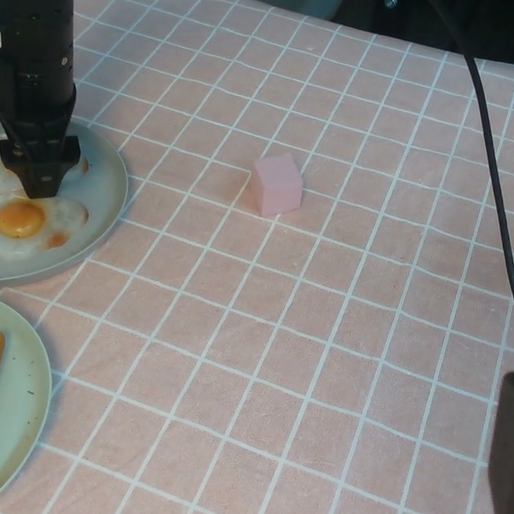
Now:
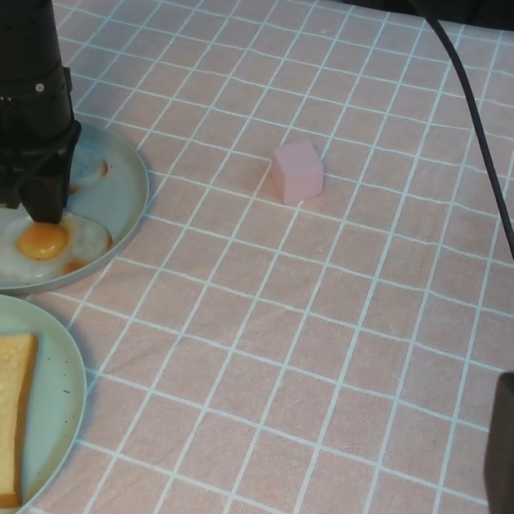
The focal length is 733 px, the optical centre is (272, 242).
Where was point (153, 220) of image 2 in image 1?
[128, 224]
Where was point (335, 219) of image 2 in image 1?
[311, 234]
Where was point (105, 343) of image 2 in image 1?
[72, 345]
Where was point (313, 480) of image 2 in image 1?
[275, 494]
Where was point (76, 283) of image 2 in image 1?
[47, 281]
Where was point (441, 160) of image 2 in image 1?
[419, 183]
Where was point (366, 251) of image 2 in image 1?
[341, 268]
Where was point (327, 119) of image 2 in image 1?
[308, 134]
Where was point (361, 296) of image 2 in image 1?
[333, 312]
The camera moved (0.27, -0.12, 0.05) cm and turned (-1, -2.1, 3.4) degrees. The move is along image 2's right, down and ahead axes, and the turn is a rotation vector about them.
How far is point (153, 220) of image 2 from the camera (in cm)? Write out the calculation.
Match in image 1: (128, 224)
Lens distortion: small
Corrected for the turn = (128, 224) rotated by (1, 2.1, -3.4) degrees = (154, 219)
Shift in x = 154 - 153 = 1 px, too small to triangulate
Estimated depth ~ 63.0 cm
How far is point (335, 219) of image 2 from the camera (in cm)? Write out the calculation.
Match in image 1: (311, 234)
Lens distortion: small
Corrected for the turn = (311, 234) rotated by (1, 2.1, -3.4) degrees = (337, 218)
Shift in x = 337 - 335 = 2 px, too small to triangulate
Estimated depth ~ 63.4 cm
